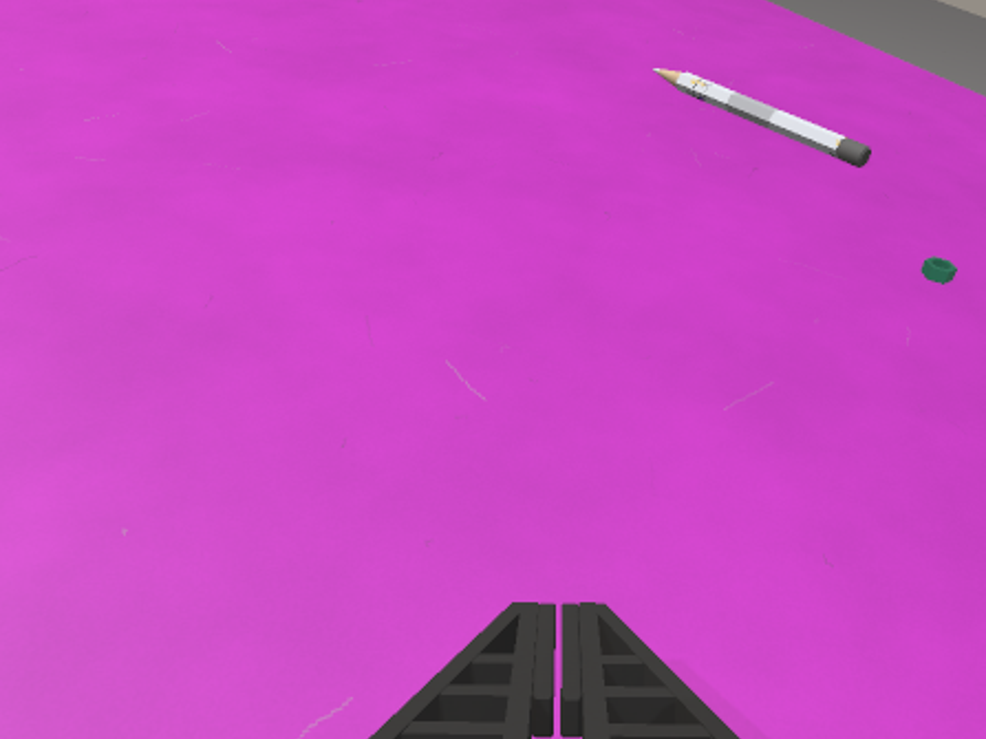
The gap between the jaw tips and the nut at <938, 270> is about twenty-three centimetres.
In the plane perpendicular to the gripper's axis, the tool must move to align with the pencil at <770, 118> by ten centimetres right and twelve centimetres up.
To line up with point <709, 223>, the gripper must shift right.
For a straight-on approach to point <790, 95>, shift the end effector twelve centimetres right and fourteen centimetres up.
